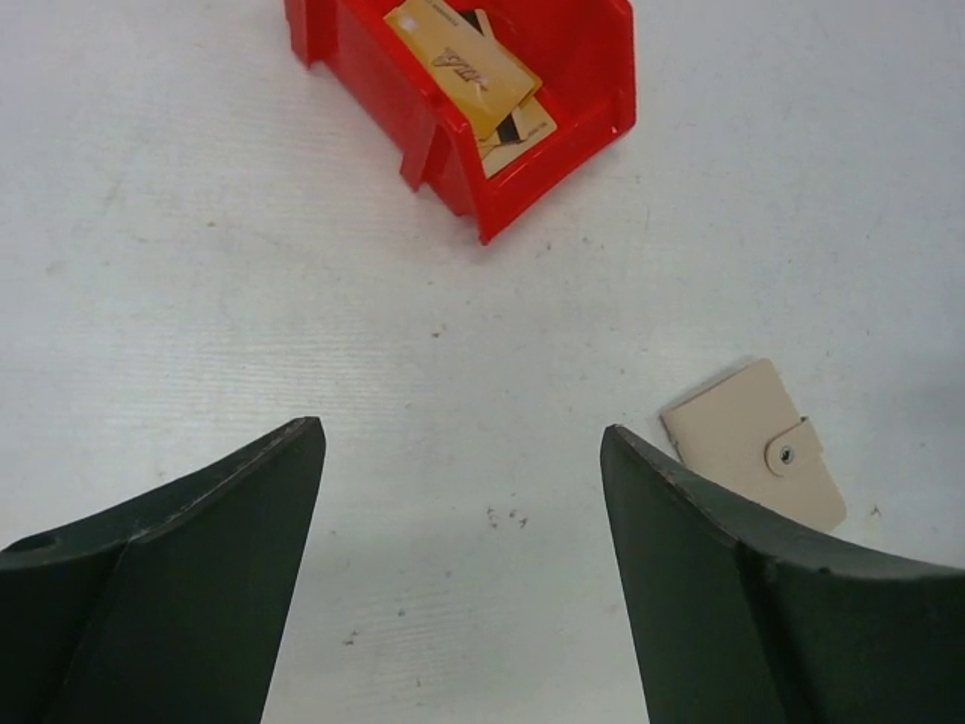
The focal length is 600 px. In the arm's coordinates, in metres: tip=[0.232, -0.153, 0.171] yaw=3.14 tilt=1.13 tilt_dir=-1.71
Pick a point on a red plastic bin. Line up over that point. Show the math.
Red plastic bin: at (575, 41)
Where the gripper would land: (388, 468)
Gap right in the picture ≈ 0.085 m
Gap up in the picture ≈ 0.225 m
Picture right, in the arm's axes = (cos(yaw), sin(yaw)) = (cos(3.14), sin(3.14)) = (-1.000, 0.002)
Picture up, in the arm's axes = (-sin(yaw), cos(yaw)) = (-0.002, -1.000)
Move = gap right × picture right + gap up × picture up = 0.085 × (-1.000, 0.002) + 0.225 × (-0.002, -1.000) = (-0.085, -0.225) m
Target = tip + move = (0.232, -0.153) + (-0.085, -0.225) = (0.147, -0.378) m
Distance to move = √((-0.085)² + (-0.225)²) = 0.241 m
Lined up before moving (within 0.02 m)? 0.241 ≥ 0.02, so no
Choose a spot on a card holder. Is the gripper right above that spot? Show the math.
Card holder: at (742, 436)
Where the gripper would land: (388, 468)
Gap right in the picture ≈ 0.203 m
Gap up in the picture ≈ 0.021 m
Picture right, in the arm's axes = (cos(yaw), sin(yaw)) = (cos(3.14), sin(3.14)) = (-1.000, 0.002)
Picture up, in the arm's axes = (-sin(yaw), cos(yaw)) = (-0.002, -1.000)
Move = gap right × picture right + gap up × picture up = 0.203 × (-1.000, 0.002) + 0.021 × (-0.002, -1.000) = (-0.203, -0.021) m
Target = tip + move = (0.232, -0.153) + (-0.203, -0.021) = (0.029, -0.174) m
Distance to move = √((-0.203)² + (-0.021)²) = 0.204 m
Lined up (within 0.02 m)? 0.204 ≥ 0.02, so no
